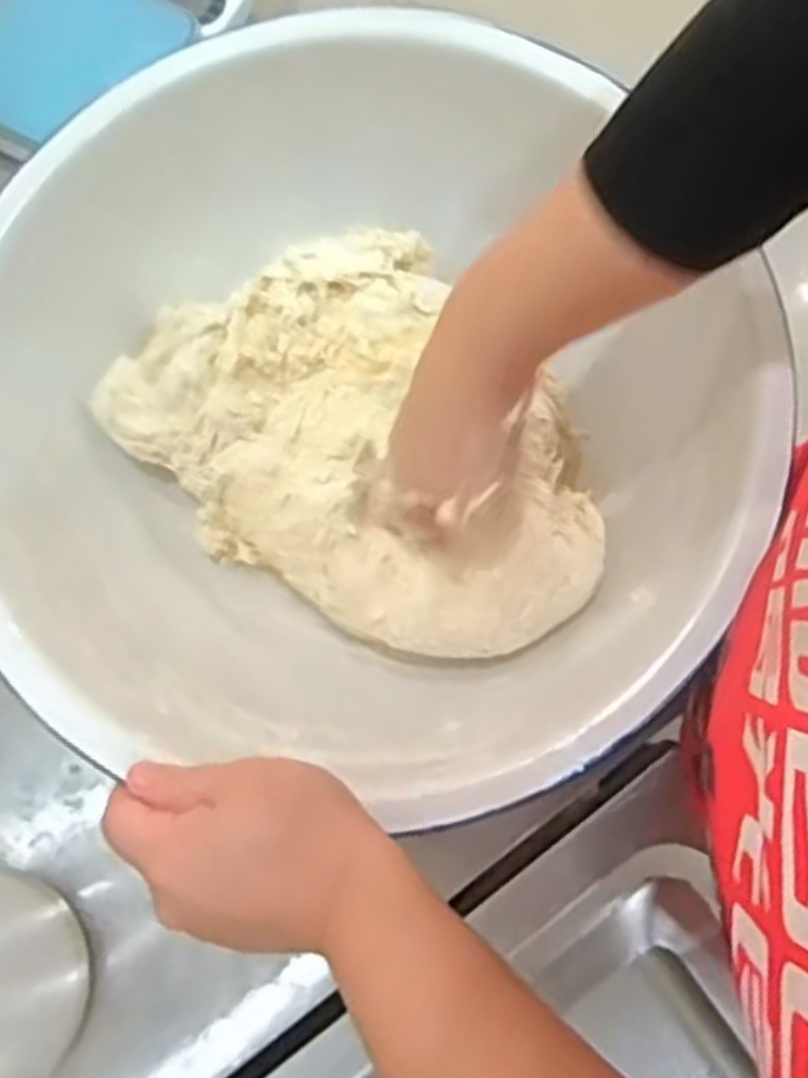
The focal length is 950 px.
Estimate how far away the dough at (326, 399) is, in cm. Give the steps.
Edges: (193, 302), (516, 654)
Physical size: about 26.2 cm
Size in pixels = sqrt((516 - 193)^2 + (654 - 302)^2) = 478 px
Distance from the camera = focal length * physical size / size in pixels = 950 * 26.2 / 478 = 52.1 cm
